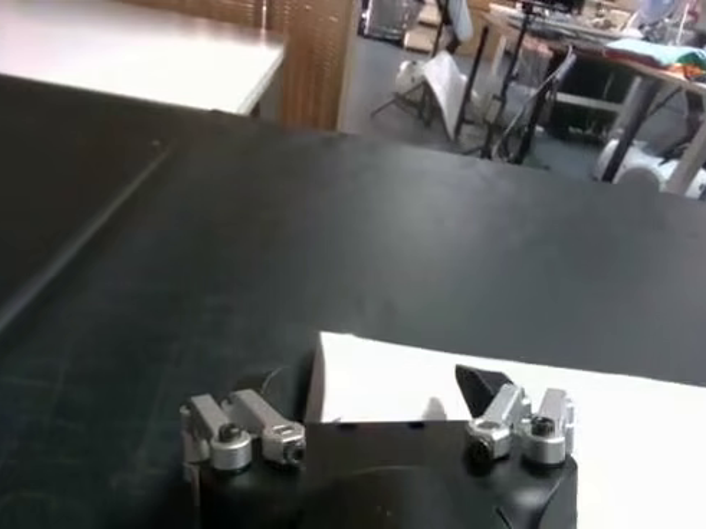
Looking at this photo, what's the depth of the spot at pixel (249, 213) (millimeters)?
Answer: 364
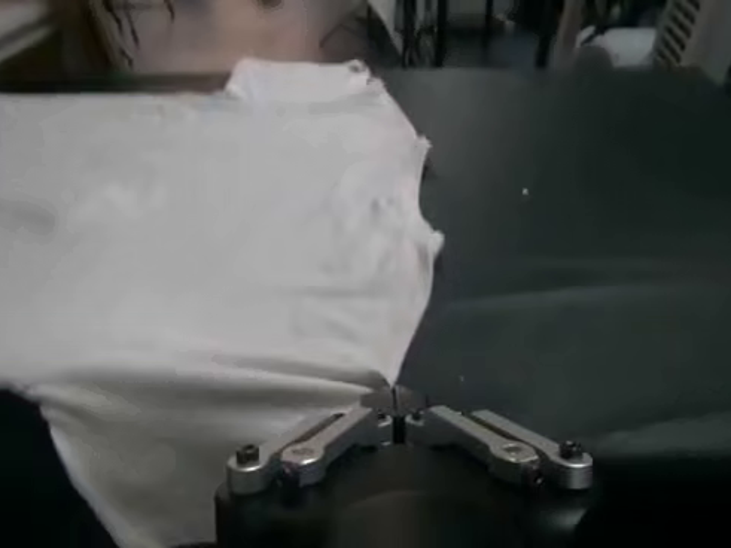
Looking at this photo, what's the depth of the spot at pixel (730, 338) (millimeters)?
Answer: 342
